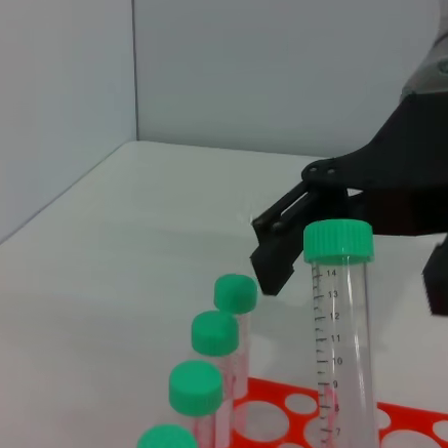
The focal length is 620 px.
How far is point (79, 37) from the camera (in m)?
0.661
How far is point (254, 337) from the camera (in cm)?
45.5
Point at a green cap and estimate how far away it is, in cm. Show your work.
Location: (195, 380)
Opposite edges: (196, 361), (196, 416)
Apparent span = 416 - 361 = 55 px
Physical span ≈ 2.1 cm
Depth = focal length · physical span / apparent span = 620 · 2.1 / 55 = 23.7 cm
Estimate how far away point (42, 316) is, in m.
0.473
